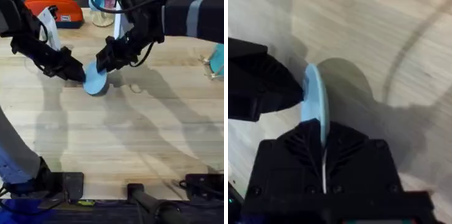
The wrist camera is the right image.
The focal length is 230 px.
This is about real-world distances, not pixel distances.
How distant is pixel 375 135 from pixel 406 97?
52 mm

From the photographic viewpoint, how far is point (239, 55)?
0.709 feet

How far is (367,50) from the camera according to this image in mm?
213

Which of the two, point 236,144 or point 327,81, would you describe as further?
point 236,144

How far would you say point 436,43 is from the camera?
0.180m

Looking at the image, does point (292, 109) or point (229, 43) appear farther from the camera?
point (292, 109)

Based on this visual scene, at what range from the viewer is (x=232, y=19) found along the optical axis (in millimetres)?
306

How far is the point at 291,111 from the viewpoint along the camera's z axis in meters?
0.296

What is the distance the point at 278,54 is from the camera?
0.907ft

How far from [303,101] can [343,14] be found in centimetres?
9.9

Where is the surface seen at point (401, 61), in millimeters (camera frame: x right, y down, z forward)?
(52, -43, 199)

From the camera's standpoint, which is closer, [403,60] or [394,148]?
[403,60]

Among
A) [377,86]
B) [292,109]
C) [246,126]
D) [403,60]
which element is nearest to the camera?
[403,60]

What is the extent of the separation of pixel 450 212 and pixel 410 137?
7.8 cm

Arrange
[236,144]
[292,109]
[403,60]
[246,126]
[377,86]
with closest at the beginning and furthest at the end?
[403,60]
[377,86]
[292,109]
[246,126]
[236,144]

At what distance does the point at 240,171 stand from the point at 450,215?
358mm

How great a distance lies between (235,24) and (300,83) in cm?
13.7

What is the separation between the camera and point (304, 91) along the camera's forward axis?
249 mm

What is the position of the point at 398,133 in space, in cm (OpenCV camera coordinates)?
(5.5, 2.0, 22.2)

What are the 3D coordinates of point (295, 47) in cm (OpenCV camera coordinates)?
(-5.2, -7.5, 25.9)

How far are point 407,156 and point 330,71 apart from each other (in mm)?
115

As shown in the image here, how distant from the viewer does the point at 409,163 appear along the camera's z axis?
8.88 inches

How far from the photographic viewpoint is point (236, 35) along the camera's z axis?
0.311 meters
